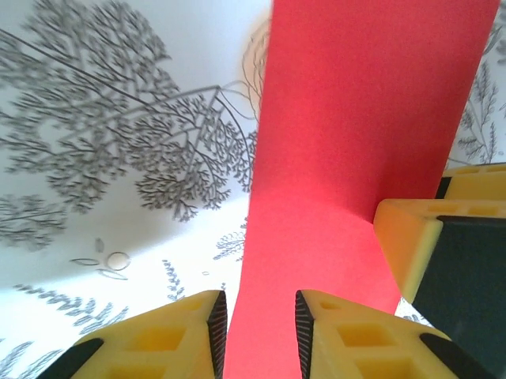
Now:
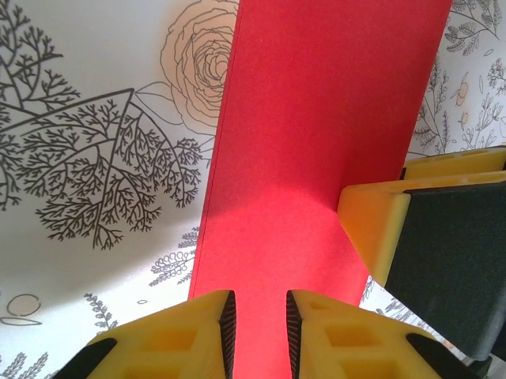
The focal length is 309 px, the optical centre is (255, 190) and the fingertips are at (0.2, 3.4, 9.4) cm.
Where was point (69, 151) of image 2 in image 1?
[166, 135]
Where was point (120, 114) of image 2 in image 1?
[207, 106]
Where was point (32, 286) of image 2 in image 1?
[126, 245]
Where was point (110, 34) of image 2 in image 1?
[206, 41]
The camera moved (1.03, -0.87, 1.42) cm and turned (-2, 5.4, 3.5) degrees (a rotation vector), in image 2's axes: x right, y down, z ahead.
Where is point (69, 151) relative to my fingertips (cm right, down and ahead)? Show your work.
Same point in image 1: (166, 135)
Lens distortion: small
With the camera's turn undone = (166, 135) rotated by (2, -5.4, -3.5) degrees = (129, 128)
Parallax in x = 129 − 69 = 60 px
Pixels from centre = 129 − 255 = -126 px
Depth = (focal length × move right − pixels from centre × move ahead) / parallax = (309 × 1.03 − (-126) × 1.42) / 60 = (318.27 − (-178.92)) / 60 = 497.19 / 60 = 8.3 cm
Right of the camera = (x − centre x) × depth / focal length = (69 − 255) × 8.3 / 309 = -5.0 cm
Down from the camera = (y − centre y) × depth / focal length = (151 − 190) × 8.3 / 309 = -1.0 cm
Offset = (right, down, depth) − fingertips = (-5.0, -1.0, 8.3) − (0.2, 3.4, 9.4) = (-5.2, -4.4, -1.1) cm
Between the fingers? no
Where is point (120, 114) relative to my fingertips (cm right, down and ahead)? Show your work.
Same point in image 1: (207, 106)
Lens distortion: small
With the camera's turn undone = (207, 106) rotated by (2, -5.4, -3.5) degrees = (170, 97)
Parallax in x = 170 − 120 = 50 px
Pixels from centre = 170 − 255 = -85 px
Depth = (focal length × move right − pixels from centre × move ahead) / parallax = (309 × 1.03 − (-85) × 1.42) / 50 = (318.27 − (-120.7)) / 50 = 438.97 / 50 = 8.8 cm
Right of the camera = (x − centre x) × depth / focal length = (120 − 255) × 8.8 / 309 = -3.8 cm
Down from the camera = (y − centre y) × depth / focal length = (114 − 190) × 8.8 / 309 = -2.2 cm
Offset = (right, down, depth) − fingertips = (-3.8, -2.2, 8.8) − (0.2, 3.4, 9.4) = (-4.0, -5.6, -0.6) cm
Between the fingers? no
